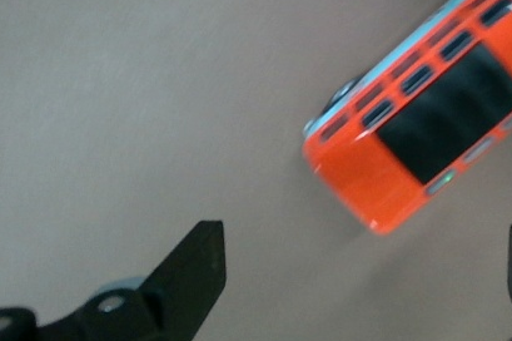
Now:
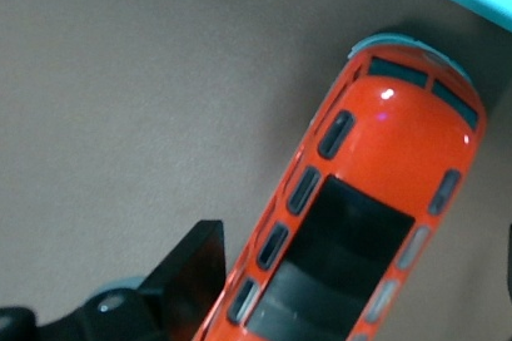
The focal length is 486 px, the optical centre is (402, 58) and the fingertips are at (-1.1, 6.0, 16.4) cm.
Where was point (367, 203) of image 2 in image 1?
[501, 70]
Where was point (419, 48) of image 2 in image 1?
out of view
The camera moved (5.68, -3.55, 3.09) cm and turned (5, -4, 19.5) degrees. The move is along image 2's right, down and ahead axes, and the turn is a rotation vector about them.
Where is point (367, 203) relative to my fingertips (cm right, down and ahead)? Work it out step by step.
Same point in image 1: (501, 70)
Lens distortion: small
Corrected for the turn = (501, 70) rotated by (-5, 4, -19.5) degrees = (542, 72)
Parallax in x = 542 - 367 = 175 px
Pixels from centre = 542 - 402 = 140 px
Depth = (focal length * move right - pixels from centre * move ahead) / parallax = (486 * 5.68 - 140 * 3.09) / 175 = (2760.48 - 432.6) / 175 = 2327.88 / 175 = 13.3 cm
Right of the camera = (x - centre x) * depth / focal length = (367 - 402) * 13.3 / 486 = -1.0 cm
Down from the camera = (y - centre y) * depth / focal length = (203 - 58) * 13.3 / 486 = 4.0 cm
From the fingertips = (right, down, depth) - fingertips = (-1.0, 4.0, 13.3) - (-1.1, 6.0, 16.4) = (0.1, -2.0, -3.1) cm
Between the fingers? no
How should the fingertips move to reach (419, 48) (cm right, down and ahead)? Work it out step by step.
Same point in image 1: out of view, so can't triangulate
Estimated depth ~ 16.1 cm
Right of the camera = (x - centre x) * depth / focal length = (419 - 402) * 16.1 / 486 = 0.6 cm
Down from the camera = (y - centre y) * depth / focal length = (48 - 58) * 16.1 / 486 = -0.3 cm
From the fingertips = (right, down, depth) - fingertips = (0.6, -0.3, 16.1) - (-1.1, 6.0, 16.4) = (1.7, -6.3, -0.3) cm
Between the fingers? no
